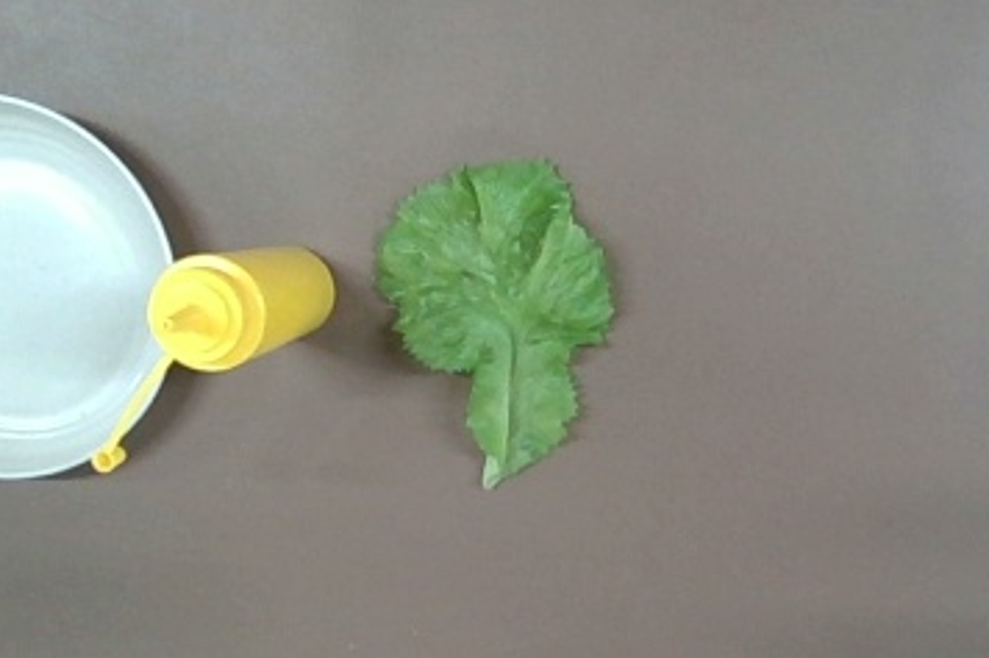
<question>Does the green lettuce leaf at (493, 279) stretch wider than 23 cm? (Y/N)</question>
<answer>N</answer>
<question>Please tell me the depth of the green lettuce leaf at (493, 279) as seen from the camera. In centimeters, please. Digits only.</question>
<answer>55.2</answer>
